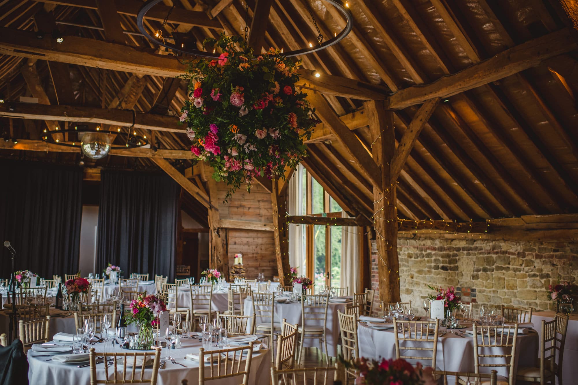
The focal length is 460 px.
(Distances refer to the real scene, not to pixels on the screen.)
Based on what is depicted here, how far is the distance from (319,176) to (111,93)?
22.5 feet

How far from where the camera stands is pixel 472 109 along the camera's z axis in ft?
20.3

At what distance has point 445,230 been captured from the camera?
26.6 feet

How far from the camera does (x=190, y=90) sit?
10.1ft

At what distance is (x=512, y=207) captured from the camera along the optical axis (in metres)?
7.65

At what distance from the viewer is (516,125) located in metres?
6.05

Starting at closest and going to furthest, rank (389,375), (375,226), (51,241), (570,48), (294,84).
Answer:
1. (389,375)
2. (294,84)
3. (570,48)
4. (375,226)
5. (51,241)

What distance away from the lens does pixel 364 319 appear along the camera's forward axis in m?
5.17

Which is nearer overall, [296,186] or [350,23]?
[350,23]

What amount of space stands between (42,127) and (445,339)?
1232cm

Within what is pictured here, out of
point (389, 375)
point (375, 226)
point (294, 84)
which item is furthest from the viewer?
point (375, 226)

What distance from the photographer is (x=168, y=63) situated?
5.31 m

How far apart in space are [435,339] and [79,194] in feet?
36.3

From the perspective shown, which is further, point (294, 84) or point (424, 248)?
point (424, 248)

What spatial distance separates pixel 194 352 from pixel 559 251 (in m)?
6.00

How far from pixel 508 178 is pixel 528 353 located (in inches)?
122

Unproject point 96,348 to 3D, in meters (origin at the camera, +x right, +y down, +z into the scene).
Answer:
(-1.50, 1.21, 3.59)

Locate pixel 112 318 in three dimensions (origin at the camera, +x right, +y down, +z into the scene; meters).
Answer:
(-1.88, 1.34, 4.90)

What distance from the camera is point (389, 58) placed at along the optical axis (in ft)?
21.0

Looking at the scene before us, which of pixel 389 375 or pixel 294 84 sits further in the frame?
pixel 294 84

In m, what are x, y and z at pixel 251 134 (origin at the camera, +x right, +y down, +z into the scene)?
(-0.23, -0.36, 2.87)

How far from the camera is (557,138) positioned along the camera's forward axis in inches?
232

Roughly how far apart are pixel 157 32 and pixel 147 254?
10552 mm
